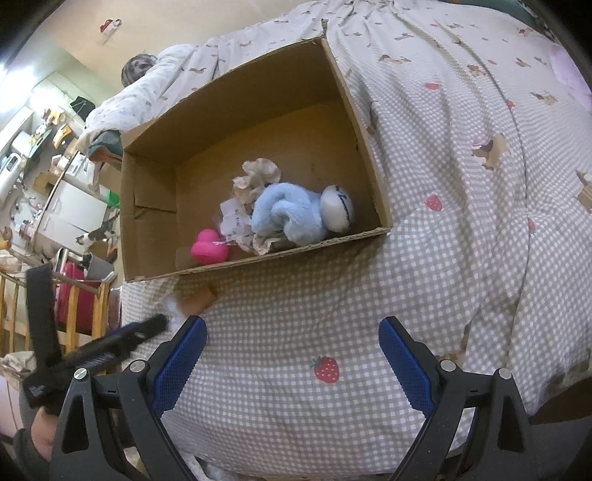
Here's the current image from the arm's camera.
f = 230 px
Please report the distance between the lens and point x=410, y=252.
It's about 169 mm away.
Need depth of point x=296, y=411 from the camera.
Depth: 168 mm.
Given 100 mm, is point x=198, y=159 nearer the camera than that? Yes or no?
No.
How much further from the lens than point x=190, y=330 is point x=102, y=269?
Roughly 1258 mm farther from the camera.
What's the camera depth reading for point x=152, y=363?
Roughly 69 mm.
Quick sanity check: point x=328, y=281 more than 100 mm out from the camera? Yes or no?
Yes.
How far is point x=152, y=363 away from point x=198, y=159?
I get 307 mm.
